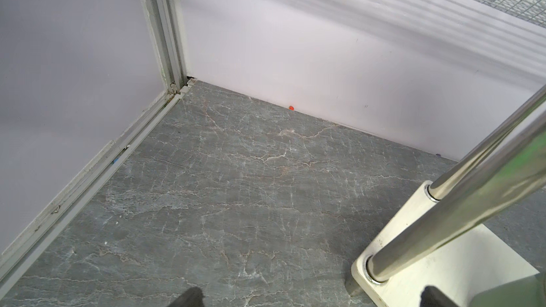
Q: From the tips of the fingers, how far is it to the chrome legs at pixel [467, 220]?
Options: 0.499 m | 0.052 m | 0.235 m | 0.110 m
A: 0.110 m
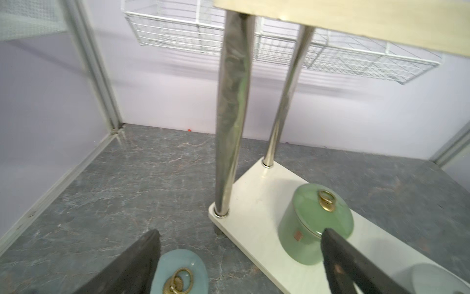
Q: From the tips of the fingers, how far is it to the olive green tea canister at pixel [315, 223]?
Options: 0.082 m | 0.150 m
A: 0.150 m
